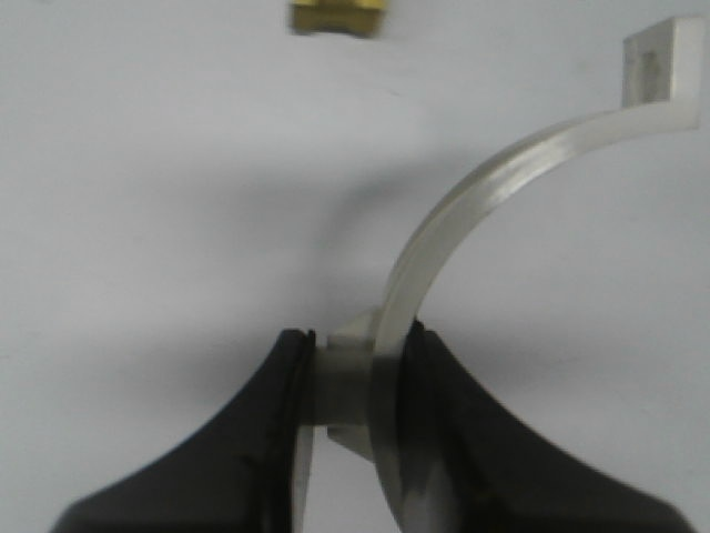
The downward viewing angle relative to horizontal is 82 degrees.
